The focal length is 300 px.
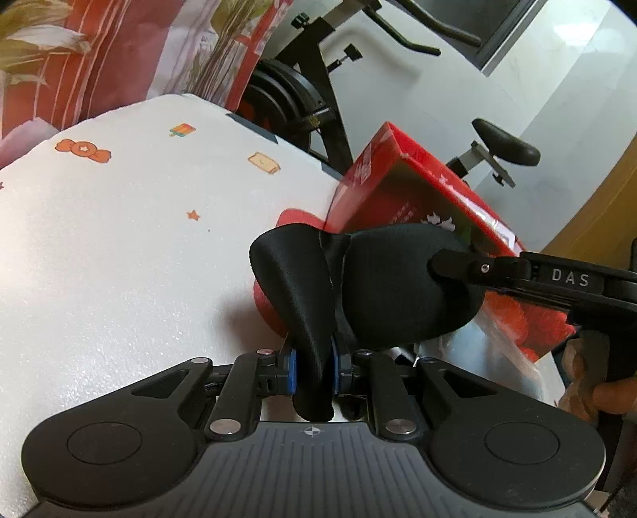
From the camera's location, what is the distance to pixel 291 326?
0.391ft

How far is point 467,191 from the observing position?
0.402 meters

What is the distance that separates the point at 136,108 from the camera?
0.293 m

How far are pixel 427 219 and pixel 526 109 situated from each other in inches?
45.56

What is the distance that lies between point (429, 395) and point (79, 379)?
155 millimetres

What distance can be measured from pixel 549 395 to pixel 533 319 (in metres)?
0.337

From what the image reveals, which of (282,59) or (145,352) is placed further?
(282,59)

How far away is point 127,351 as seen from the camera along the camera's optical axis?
134 millimetres

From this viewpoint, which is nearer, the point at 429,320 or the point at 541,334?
the point at 429,320

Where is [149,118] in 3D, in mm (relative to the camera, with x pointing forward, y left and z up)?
(294, 203, 185)

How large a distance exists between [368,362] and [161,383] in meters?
0.066

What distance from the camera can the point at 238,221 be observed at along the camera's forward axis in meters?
0.259

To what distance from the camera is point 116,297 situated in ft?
0.490

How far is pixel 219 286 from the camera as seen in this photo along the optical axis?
0.201 m

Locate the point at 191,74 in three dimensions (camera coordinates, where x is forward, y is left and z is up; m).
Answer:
(0.387, 0.203, 0.321)

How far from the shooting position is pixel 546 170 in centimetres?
72.5

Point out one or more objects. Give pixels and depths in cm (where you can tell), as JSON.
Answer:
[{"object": "exercise bike", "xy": [319, 92], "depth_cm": 73.9}, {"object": "white table cover", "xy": [120, 247], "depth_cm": 17.1}, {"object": "red floral curtain", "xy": [80, 52]}, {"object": "red cardboard box", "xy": [422, 199], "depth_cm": 21.2}, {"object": "clear plastic bag", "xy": [490, 351]}, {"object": "black padded eye mask", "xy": [382, 287], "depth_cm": 17.5}]

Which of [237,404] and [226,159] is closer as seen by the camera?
[237,404]
